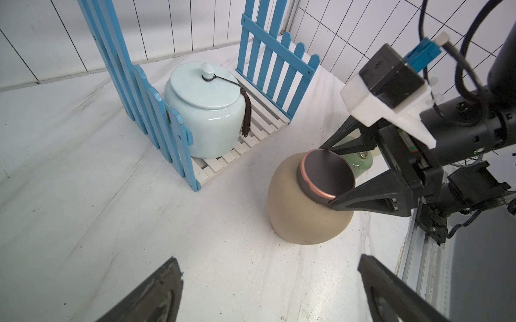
L/R offset to the pale-blue jar near x=206, y=122 from the tips? Report lengths in centimetres. -> left by 8.4 cm
How far past the fingertips, in the pointing direction, is the pale-blue jar near x=206, y=122? Report lengths in centimetres. -> approximately 18.6 cm
Distance from the jaw tips to the brown jar near x=307, y=217 along the approach axis? Report lengths in centimetres. -> approximately 10.0 cm
How far should you strafe to line up with the brown jar near x=307, y=217? Report lengths in centimetres. -> right by 4.8 cm
you need to point at the pale-blue jar near x=206, y=122 - up or down in your camera picture? -> up
